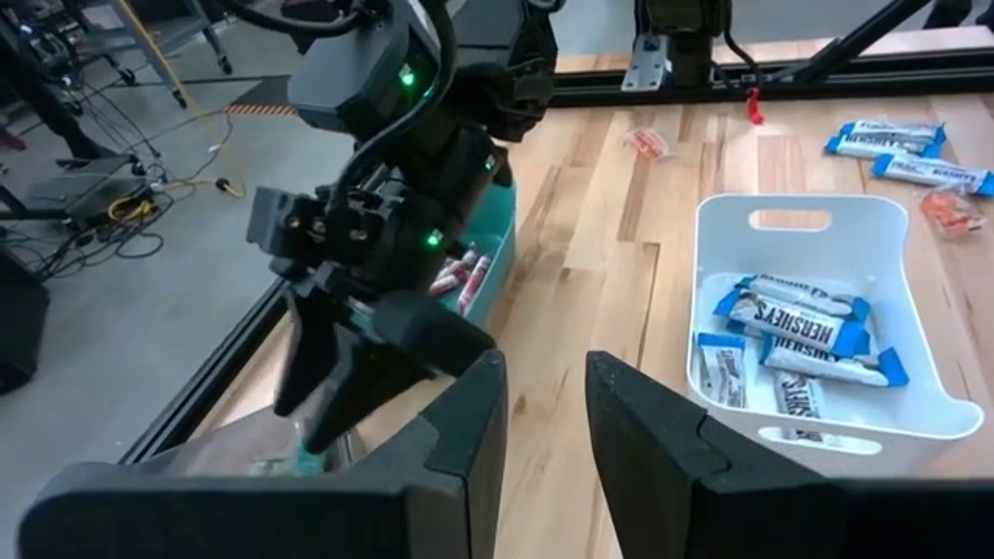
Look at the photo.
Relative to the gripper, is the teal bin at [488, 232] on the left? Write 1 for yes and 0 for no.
1

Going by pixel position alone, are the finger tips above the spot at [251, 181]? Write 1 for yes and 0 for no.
0

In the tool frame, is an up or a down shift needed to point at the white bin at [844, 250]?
down

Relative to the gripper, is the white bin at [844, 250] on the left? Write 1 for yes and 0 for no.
0

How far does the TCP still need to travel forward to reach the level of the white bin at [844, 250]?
27.6 centimeters

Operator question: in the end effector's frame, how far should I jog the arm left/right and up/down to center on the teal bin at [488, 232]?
2.5 centimeters left, 7.4 centimeters down

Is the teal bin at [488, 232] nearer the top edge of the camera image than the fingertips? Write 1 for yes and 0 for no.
1

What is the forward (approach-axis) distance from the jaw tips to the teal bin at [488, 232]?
41.8 centimeters

